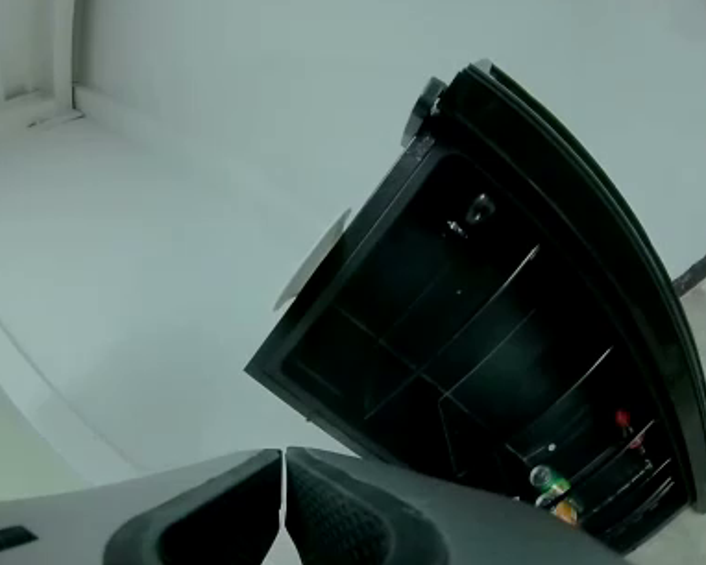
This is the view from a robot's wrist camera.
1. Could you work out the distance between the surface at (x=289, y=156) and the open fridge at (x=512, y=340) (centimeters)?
85.7
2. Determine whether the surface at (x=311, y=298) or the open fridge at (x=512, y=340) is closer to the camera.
surface at (x=311, y=298)
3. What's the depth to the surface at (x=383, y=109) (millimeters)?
790
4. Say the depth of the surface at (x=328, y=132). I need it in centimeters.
85.6
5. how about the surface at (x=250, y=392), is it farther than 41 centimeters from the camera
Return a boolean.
True
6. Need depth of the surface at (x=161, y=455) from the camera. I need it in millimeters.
454
